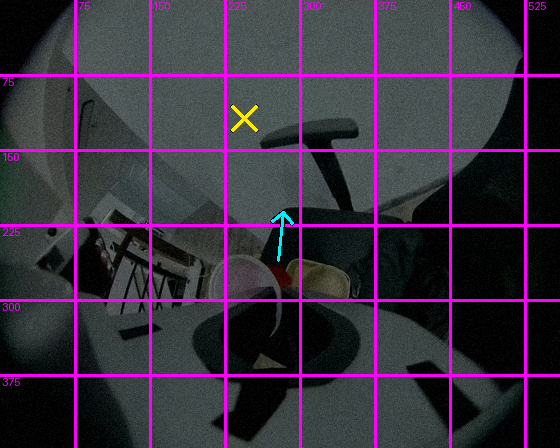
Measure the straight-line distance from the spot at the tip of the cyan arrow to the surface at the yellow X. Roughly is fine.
About 41 centimetres.
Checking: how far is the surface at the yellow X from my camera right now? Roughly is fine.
About 42 centimetres.
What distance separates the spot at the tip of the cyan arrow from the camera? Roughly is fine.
About 57 centimetres.
